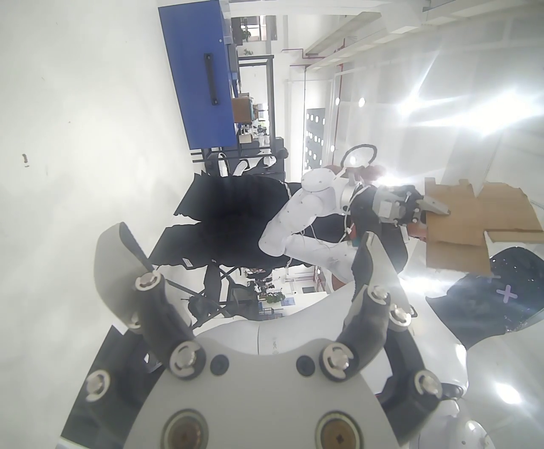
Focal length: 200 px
Check whether the spot at pixel 133,137 lies at a greater depth than the spot at pixel 150,310.
(A) Yes
(B) No
(A) Yes
Quick one: depth of the spot at pixel 420,121?
(A) 23.26 m
(B) 2.24 m
(C) 10.66 m
(D) 4.88 m
(D) 4.88 m
Pick the nearer of the spot at pixel 307,282 and the spot at pixel 249,4.
(A) the spot at pixel 249,4
(B) the spot at pixel 307,282
(A) the spot at pixel 249,4
